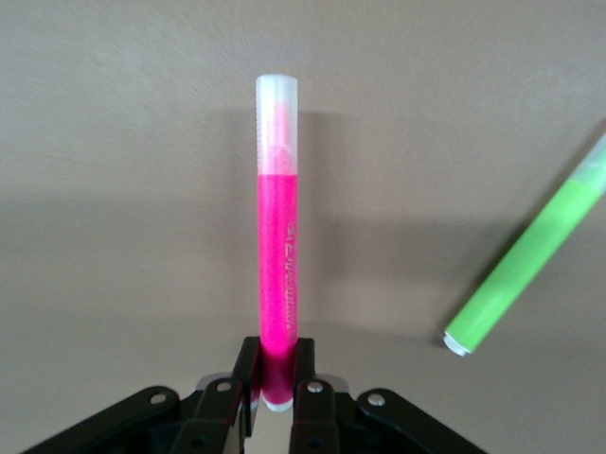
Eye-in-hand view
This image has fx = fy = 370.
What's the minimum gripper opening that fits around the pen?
0.016 m
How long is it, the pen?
0.132 m
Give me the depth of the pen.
0.139 m
